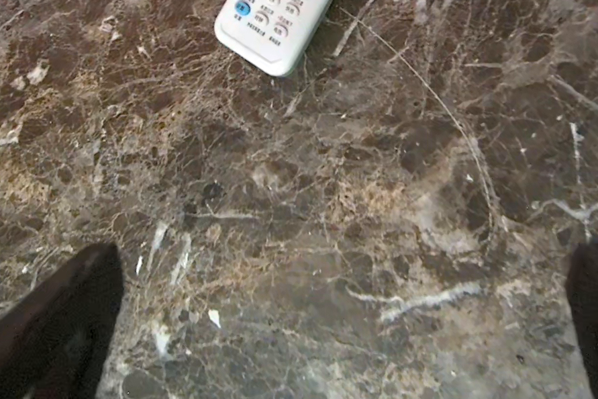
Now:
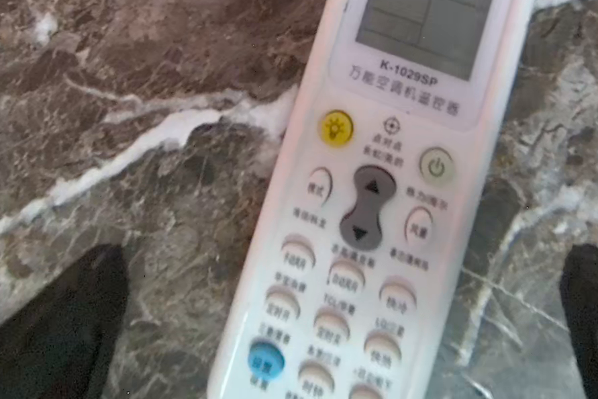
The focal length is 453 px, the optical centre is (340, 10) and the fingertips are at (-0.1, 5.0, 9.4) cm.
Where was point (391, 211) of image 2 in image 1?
out of view
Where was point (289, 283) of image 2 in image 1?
out of view
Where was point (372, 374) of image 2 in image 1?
[285, 19]
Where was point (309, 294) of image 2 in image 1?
out of view
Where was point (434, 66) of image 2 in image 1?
out of view
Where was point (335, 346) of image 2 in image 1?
[273, 6]
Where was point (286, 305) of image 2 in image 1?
out of view
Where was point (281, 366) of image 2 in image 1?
[248, 11]
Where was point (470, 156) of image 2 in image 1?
out of view
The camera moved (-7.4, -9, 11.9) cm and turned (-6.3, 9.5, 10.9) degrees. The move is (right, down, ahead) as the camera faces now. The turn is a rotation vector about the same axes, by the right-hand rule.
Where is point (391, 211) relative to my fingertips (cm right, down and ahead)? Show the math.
Match in image 1: out of view, so can't triangulate
Estimated depth: about 10.9 cm
Right of the camera: about 1.2 cm
Down from the camera: about 4.5 cm
Offset = (right, down, depth) - fingertips = (1.2, 4.5, 10.9) - (-0.1, 5.0, 9.4) = (1.3, -0.5, 1.5) cm
Between the fingers? no
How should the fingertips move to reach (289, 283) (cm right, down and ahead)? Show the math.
Match in image 1: out of view, so can't triangulate
Estimated depth: about 11.0 cm
Right of the camera: about -1.2 cm
Down from the camera: about 6.2 cm
Offset = (right, down, depth) - fingertips = (-1.2, 6.2, 11.0) - (-0.1, 5.0, 9.4) = (-1.1, 1.2, 1.6) cm
Between the fingers? maybe
